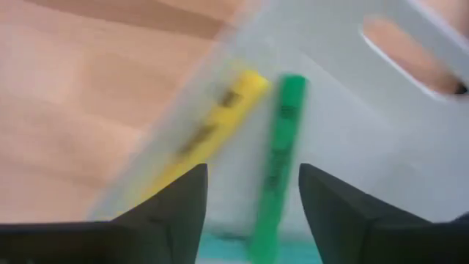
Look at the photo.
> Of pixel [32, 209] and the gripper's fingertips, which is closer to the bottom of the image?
Pixel [32, 209].
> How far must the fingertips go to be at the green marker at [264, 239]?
8.8 cm.
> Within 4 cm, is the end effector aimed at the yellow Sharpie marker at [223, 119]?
Yes.
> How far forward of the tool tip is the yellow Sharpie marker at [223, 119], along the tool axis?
6.4 cm.
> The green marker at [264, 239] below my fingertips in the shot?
Yes.
